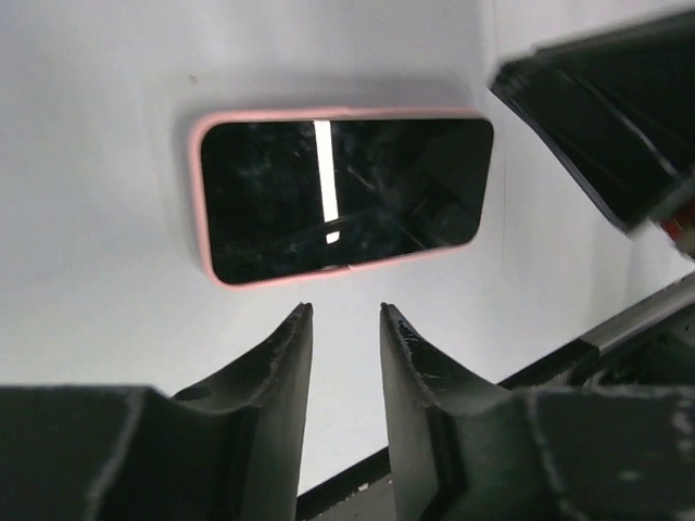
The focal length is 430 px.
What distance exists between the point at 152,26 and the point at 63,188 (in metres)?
0.068

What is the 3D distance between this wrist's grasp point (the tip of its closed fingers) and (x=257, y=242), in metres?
0.058

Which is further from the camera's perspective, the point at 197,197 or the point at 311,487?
the point at 311,487

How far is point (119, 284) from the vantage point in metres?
0.173

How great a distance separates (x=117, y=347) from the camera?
7.09 inches

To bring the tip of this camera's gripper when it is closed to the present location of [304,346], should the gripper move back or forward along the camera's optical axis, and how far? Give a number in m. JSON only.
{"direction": "back", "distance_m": 0.041}

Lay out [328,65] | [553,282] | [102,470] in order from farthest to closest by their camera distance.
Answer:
[553,282]
[328,65]
[102,470]

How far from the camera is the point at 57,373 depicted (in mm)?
172

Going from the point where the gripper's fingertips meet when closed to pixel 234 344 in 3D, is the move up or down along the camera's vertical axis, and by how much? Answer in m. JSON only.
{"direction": "down", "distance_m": 0.025}

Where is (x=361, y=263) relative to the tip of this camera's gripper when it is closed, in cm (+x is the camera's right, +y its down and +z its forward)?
(0.7, -1.5, 6.3)

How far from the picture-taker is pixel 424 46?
0.202m

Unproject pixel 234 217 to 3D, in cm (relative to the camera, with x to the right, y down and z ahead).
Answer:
(-4.9, -1.7, 17.7)

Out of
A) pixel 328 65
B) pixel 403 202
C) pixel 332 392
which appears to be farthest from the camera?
pixel 332 392

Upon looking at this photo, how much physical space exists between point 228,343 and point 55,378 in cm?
7.1

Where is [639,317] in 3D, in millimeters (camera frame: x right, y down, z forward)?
(257, 54, 368)

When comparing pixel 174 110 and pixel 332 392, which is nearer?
pixel 174 110

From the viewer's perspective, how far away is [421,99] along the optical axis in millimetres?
210

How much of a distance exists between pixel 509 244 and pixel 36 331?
0.834 ft

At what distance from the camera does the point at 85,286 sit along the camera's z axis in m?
0.167

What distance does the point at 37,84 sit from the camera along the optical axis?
5.61 inches

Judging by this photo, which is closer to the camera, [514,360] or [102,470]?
[102,470]

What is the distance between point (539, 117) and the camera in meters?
0.158

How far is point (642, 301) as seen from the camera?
1.220 ft

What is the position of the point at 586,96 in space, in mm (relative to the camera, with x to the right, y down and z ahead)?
(82, -55, 143)

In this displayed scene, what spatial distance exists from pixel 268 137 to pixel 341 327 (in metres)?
0.108

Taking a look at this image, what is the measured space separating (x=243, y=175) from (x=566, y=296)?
261mm
